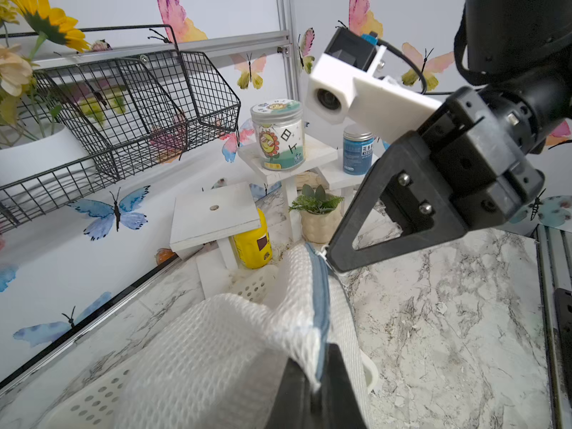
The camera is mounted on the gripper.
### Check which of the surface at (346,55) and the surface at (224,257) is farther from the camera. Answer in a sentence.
That would be the surface at (224,257).

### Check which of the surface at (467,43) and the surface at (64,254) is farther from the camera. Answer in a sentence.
That would be the surface at (64,254).

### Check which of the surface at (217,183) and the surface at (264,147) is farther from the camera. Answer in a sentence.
That would be the surface at (217,183).

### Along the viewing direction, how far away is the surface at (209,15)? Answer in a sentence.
The depth is 55.3 cm.

